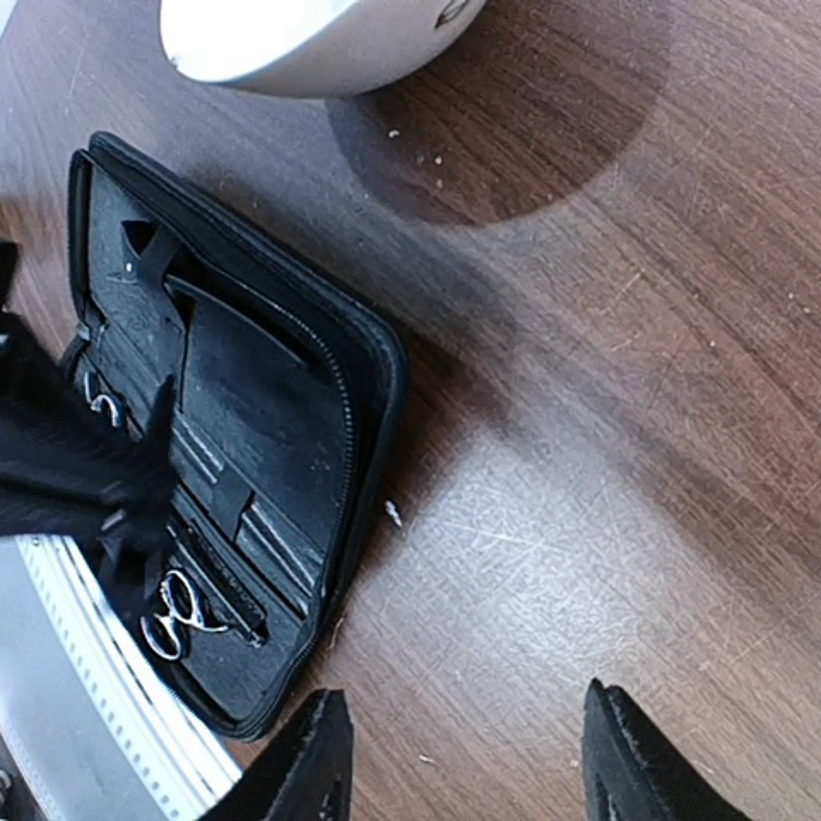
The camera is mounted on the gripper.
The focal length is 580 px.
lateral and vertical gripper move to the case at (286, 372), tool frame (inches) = 2 left, 1 up
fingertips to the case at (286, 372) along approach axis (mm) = 102
